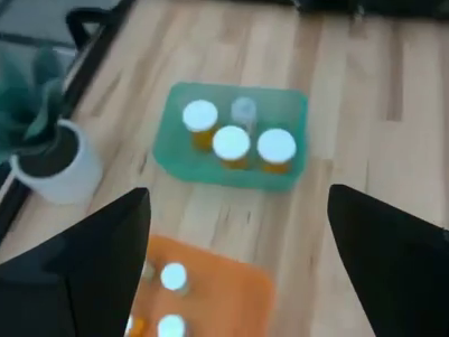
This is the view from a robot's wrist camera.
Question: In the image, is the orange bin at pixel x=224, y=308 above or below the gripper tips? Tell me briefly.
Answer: The orange bin at pixel x=224, y=308 appears below the gripper tips in the image.

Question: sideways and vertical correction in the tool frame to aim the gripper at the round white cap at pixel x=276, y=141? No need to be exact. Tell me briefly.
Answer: Shift 76 millimetres to the right and 98 millimetres down.

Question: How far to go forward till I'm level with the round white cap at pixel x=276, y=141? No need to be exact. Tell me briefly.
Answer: 318 millimetres along the approach axis.

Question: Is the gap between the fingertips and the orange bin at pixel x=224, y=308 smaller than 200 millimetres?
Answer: No.

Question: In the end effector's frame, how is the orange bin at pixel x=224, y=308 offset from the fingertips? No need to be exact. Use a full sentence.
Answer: Move 13 millimetres to the right, 270 millimetres down and 228 millimetres forward.

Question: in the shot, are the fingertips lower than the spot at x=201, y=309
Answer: No.

